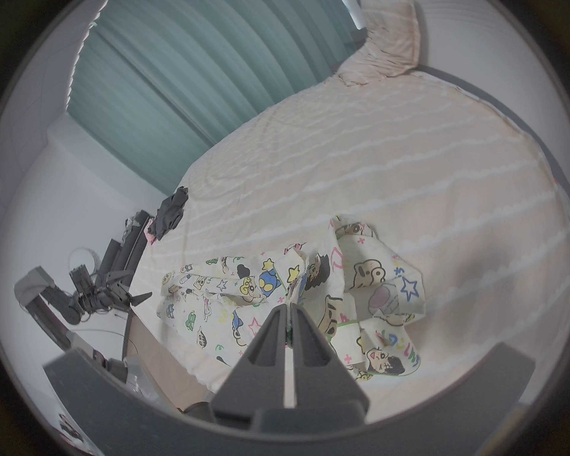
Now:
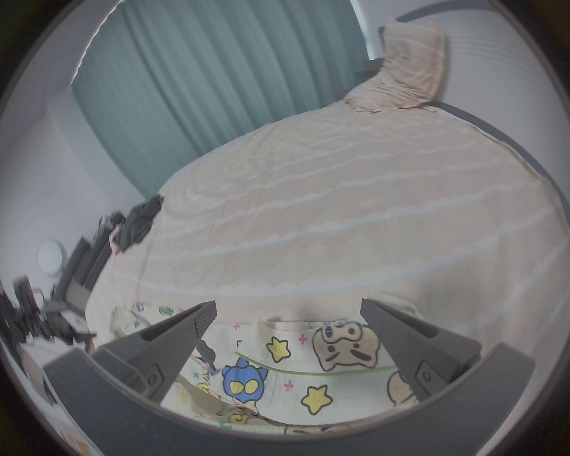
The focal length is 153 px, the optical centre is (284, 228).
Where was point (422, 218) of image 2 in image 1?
[383, 172]
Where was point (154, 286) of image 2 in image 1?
[198, 252]
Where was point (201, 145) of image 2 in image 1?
[210, 136]
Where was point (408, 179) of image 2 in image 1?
[378, 145]
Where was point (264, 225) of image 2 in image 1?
[275, 192]
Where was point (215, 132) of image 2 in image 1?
[220, 122]
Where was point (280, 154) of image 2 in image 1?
[283, 136]
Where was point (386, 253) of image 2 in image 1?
[354, 197]
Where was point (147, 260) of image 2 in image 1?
[187, 237]
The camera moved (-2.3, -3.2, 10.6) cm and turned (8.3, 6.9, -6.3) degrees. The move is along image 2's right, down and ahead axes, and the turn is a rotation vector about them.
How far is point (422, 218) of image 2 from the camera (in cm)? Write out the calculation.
Match in image 1: (383, 172)
Lens distortion: too large to triangulate
Depth by eye: about 15.2 cm
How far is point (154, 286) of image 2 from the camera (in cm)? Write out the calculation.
Match in image 1: (198, 252)
Lens distortion: too large to triangulate
Depth by eye: about 26.5 cm
